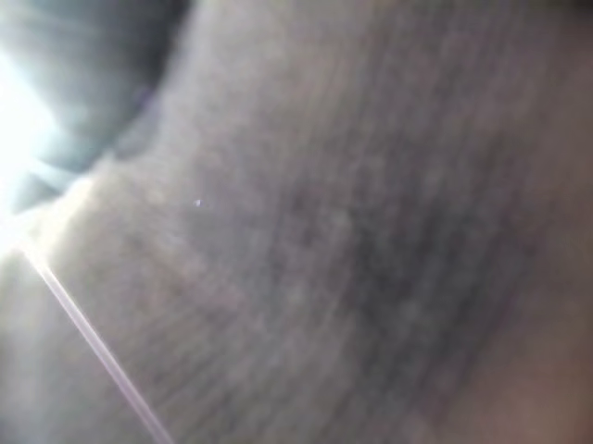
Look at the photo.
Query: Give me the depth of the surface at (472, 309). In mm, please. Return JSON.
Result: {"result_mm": 53}
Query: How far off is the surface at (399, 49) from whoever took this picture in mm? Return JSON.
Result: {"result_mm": 61}
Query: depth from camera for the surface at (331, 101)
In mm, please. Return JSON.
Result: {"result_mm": 64}
